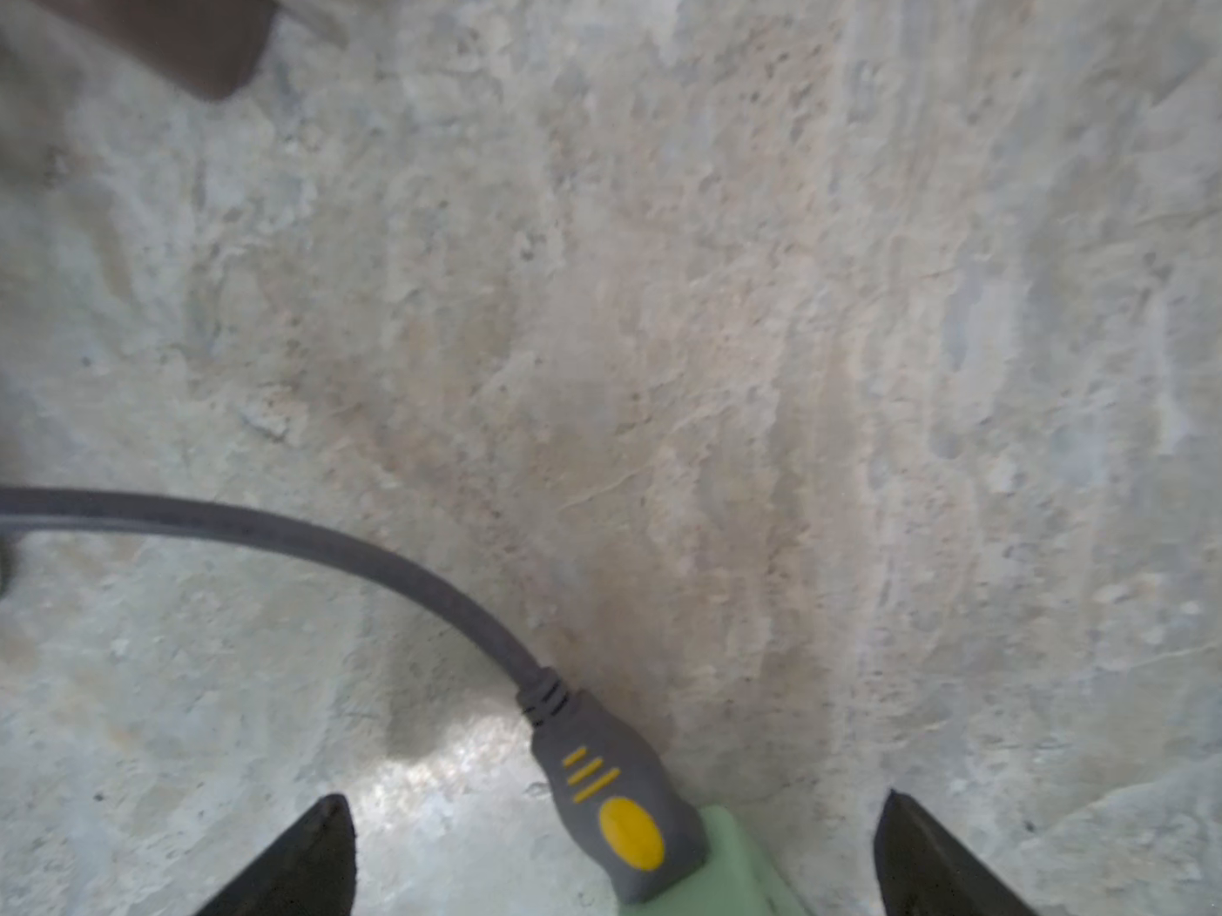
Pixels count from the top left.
the plug distance from lens = 9.8 cm
true width of the plug = 1.9 cm
